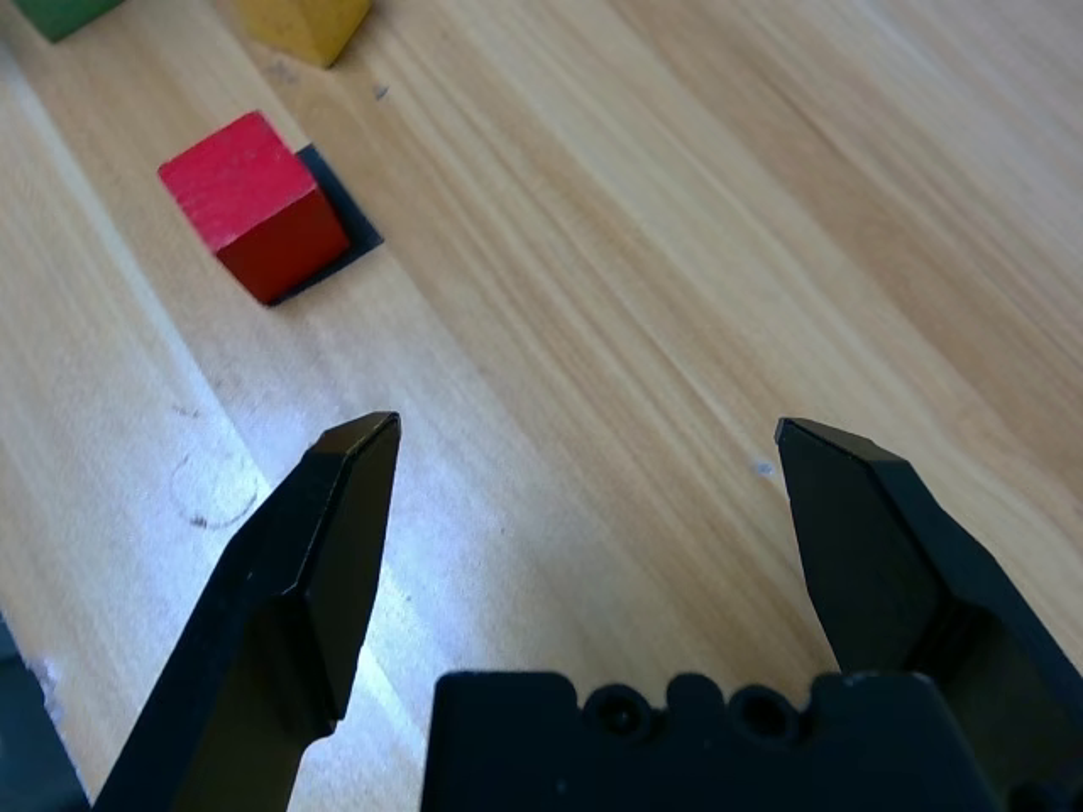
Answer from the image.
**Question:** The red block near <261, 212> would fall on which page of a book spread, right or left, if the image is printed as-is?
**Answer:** left

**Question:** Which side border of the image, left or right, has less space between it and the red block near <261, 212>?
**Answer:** left

